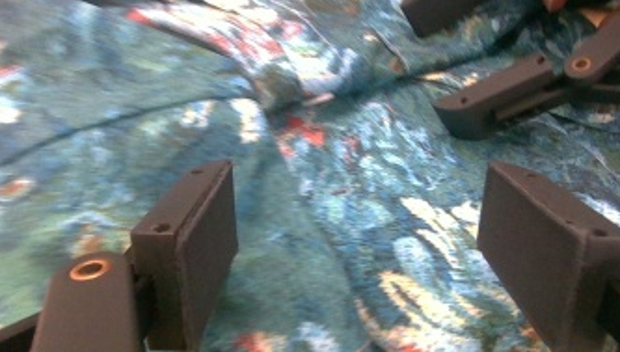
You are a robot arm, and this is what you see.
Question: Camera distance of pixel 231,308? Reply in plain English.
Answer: In camera coordinates, pixel 231,308 has a depth of 10.7 centimeters.

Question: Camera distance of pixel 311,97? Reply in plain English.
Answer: In camera coordinates, pixel 311,97 has a depth of 15.9 centimeters.

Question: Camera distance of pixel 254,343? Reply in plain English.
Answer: In camera coordinates, pixel 254,343 has a depth of 10.4 centimeters.

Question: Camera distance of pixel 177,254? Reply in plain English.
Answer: In camera coordinates, pixel 177,254 has a depth of 6.5 centimeters.

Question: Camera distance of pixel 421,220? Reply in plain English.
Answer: In camera coordinates, pixel 421,220 has a depth of 13.4 centimeters.

